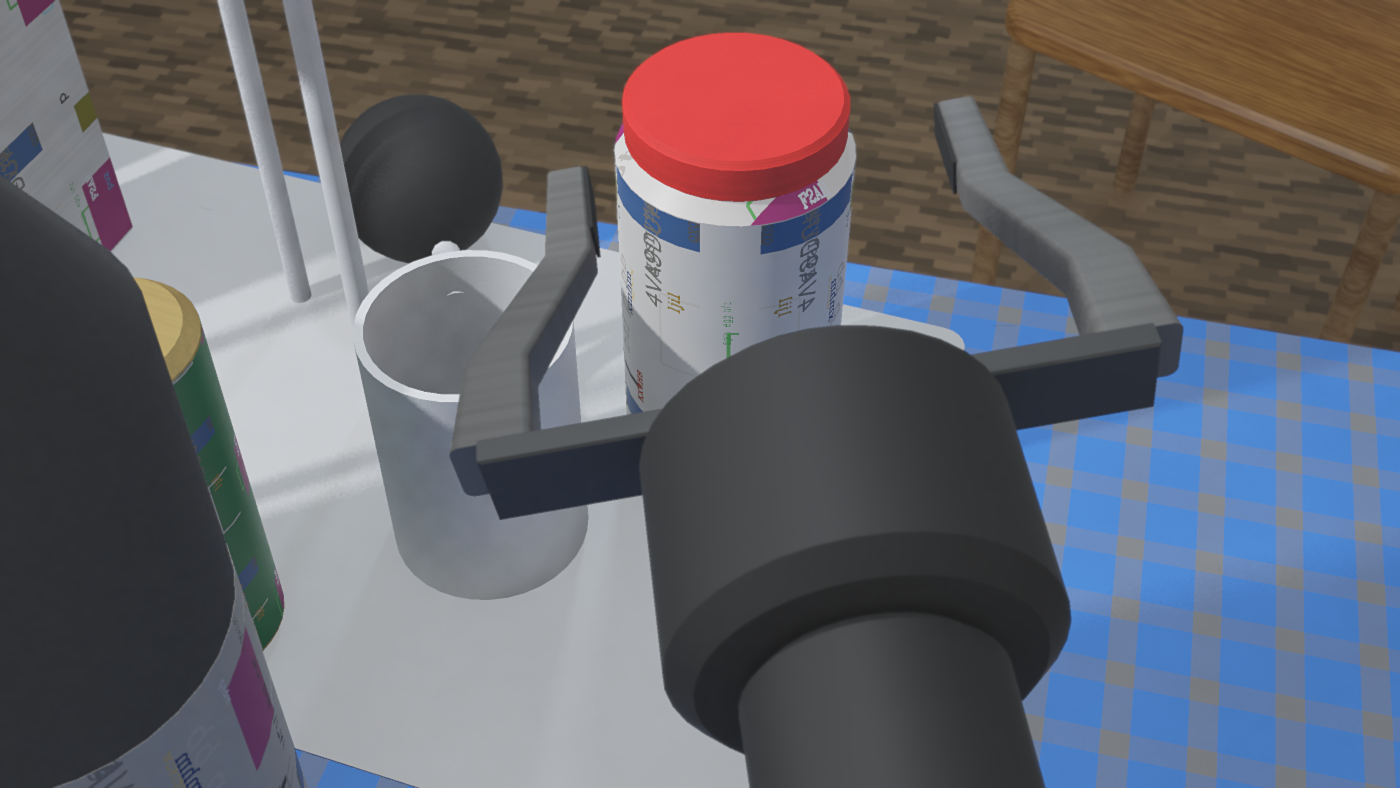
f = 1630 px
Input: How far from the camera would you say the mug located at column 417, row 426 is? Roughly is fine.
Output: 0.49 metres
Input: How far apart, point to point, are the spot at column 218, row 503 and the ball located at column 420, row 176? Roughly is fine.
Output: 0.18 metres
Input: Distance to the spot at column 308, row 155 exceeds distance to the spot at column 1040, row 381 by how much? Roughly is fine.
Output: 1.87 metres
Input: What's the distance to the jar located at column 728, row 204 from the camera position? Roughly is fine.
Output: 0.47 metres
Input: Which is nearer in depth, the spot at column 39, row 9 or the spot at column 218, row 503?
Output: The spot at column 218, row 503
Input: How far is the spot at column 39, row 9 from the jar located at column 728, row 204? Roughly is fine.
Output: 0.28 metres
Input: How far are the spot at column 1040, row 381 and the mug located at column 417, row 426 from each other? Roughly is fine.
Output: 0.23 metres
